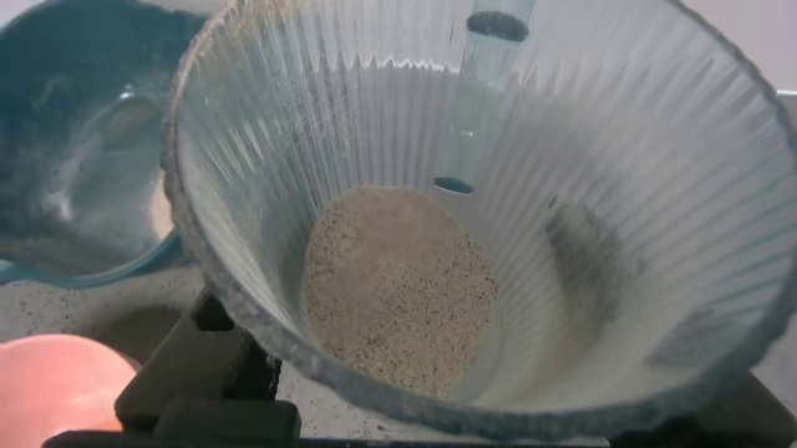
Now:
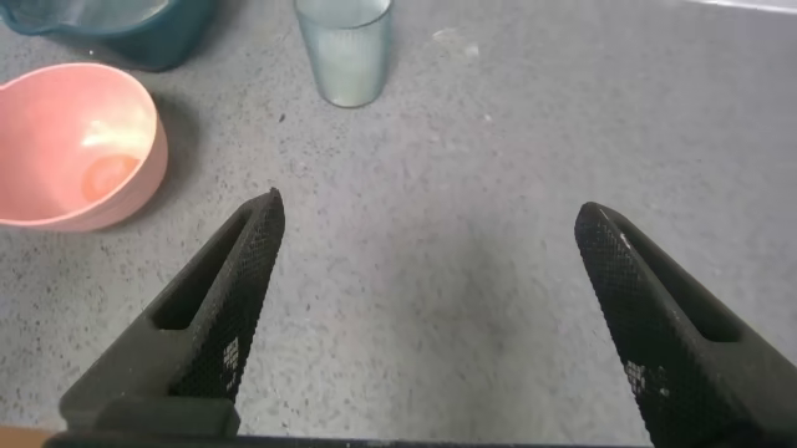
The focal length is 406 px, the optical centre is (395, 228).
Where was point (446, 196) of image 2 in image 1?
out of view
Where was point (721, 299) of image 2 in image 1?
out of view
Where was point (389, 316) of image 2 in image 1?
out of view
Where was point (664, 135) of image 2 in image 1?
out of view
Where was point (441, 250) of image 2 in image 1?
out of view
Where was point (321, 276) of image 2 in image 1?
out of view
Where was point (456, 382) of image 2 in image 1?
out of view
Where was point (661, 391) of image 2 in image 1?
on the gripper
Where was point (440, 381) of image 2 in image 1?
out of view
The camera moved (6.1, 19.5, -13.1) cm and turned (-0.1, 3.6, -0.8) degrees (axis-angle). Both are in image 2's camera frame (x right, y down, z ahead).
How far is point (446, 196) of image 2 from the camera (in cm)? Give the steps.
Same point in image 1: out of view, so can't triangulate
Estimated depth ≈ 38.6 cm
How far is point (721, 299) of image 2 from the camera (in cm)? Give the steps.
Same point in image 1: out of view, so can't triangulate
Estimated depth ≈ 36.0 cm
